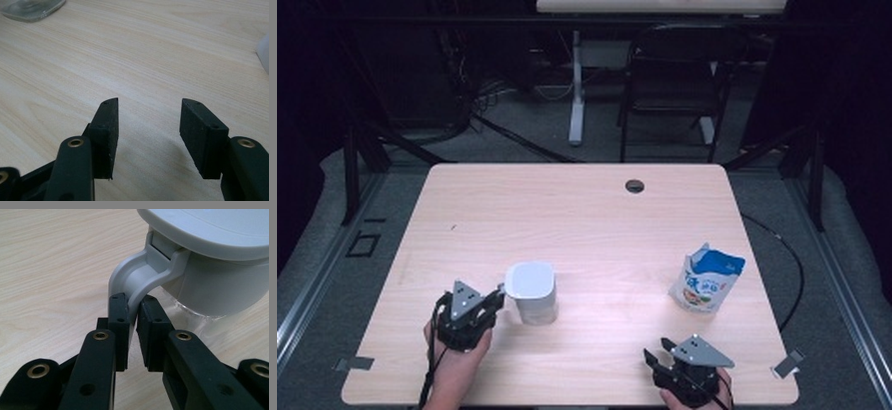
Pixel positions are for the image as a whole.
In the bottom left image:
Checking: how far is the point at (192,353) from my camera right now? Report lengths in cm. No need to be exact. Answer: About 7 cm.
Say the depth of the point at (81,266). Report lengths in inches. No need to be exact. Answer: It's 9 in away.
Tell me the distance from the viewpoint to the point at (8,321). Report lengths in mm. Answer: It's about 177 mm away.
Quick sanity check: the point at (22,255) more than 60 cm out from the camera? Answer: No.
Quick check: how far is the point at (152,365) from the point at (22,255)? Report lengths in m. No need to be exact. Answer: Somewhere around 0.25 m.
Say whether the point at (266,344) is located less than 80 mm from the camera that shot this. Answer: No.
